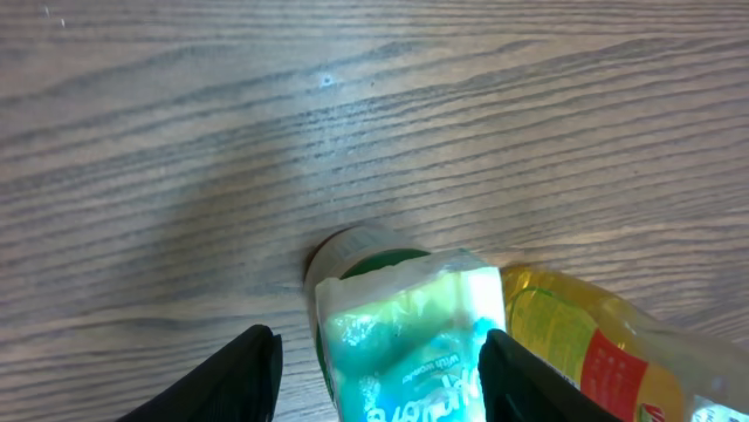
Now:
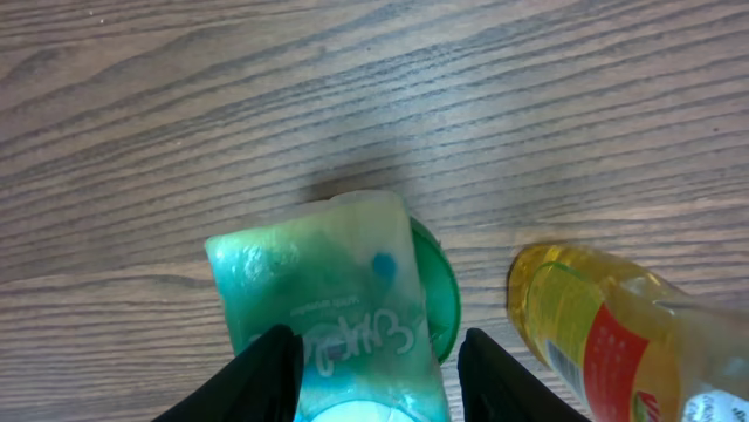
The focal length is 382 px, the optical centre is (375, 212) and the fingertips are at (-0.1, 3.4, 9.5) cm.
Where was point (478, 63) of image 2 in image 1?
[468, 106]
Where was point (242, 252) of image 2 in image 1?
[361, 325]
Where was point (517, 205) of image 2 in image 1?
[496, 234]
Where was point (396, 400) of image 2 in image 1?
out of view
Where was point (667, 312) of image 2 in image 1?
[654, 338]
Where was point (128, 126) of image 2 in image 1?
[96, 149]
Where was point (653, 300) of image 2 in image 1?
[641, 328]
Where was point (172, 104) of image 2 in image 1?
[155, 127]
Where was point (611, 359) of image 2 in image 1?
[612, 376]
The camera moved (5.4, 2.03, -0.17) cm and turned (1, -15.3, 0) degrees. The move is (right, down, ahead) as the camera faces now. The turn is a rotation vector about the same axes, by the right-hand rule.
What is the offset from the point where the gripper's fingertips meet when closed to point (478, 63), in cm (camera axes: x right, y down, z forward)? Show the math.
Match in image 1: (468, 106)
Lens distortion: small
Without the rotation = (468, 106) rotated by (-1, 15.3, 0) degrees = (586, 102)
Disparity in x = 586 − 478 = 108 px
Pixels from centre = 586 − 375 = 211 px
Depth = (focal length × move right − pixels from centre × move ahead) ÷ disparity = (382 × 5.4 − 211 × (-0.17)) ÷ 108 = (2062.8 − (-35.87)) ÷ 108 = 2098.67 ÷ 108 = 19.4 cm
Right of the camera = (x − centre x) × depth ÷ focal length = (478 − 375) × 19.4 ÷ 382 = 5.2 cm
Down from the camera = (y − centre y) × depth ÷ focal length = (63 − 212) × 19.4 ÷ 382 = -7.6 cm
Offset = (right, down, depth) − fingertips = (5.2, -7.6, 19.4) − (-0.1, 3.4, 9.5) = (5.3, -11.0, 9.9) cm
Between the fingers? no
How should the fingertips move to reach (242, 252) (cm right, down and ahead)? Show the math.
Match in image 1: (361, 325)
Lens distortion: small
Without the rotation = (361, 325) rotated by (-1, 15.3, 0) degrees = (465, 335)
Disparity in x = 465 − 242 = 223 px
Pixels from centre = 465 − 375 = 90 px
Depth = (focal length × move right − pixels from centre × move ahead) ÷ disparity = (382 × 5.4 − 90 × (-0.17)) ÷ 223 = (2062.8 − (-15.3)) ÷ 223 = 2078.1 ÷ 223 = 9.3 cm
Right of the camera = (x − centre x) × depth ÷ focal length = (242 − 375) × 9.3 ÷ 382 = -3.2 cm
Down from the camera = (y − centre y) × depth ÷ focal length = (252 − 212) × 9.3 ÷ 382 = 1.0 cm
Offset = (right, down, depth) − fingertips = (-3.2, 1.0, 9.3) − (-0.1, 3.4, 9.5) = (-3.1, -2.4, -0.2) cm
Between the fingers? no
